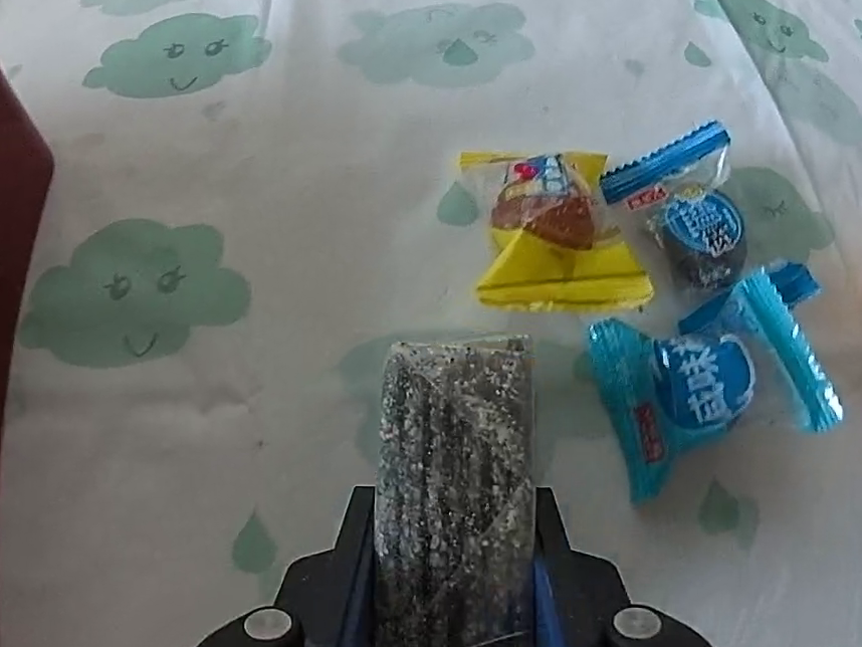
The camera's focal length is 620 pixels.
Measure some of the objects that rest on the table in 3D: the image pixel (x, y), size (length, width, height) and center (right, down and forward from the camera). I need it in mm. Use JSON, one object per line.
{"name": "yellow wrapped candy", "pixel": [556, 244], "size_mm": [53, 41, 22], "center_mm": [30, -26, 153]}

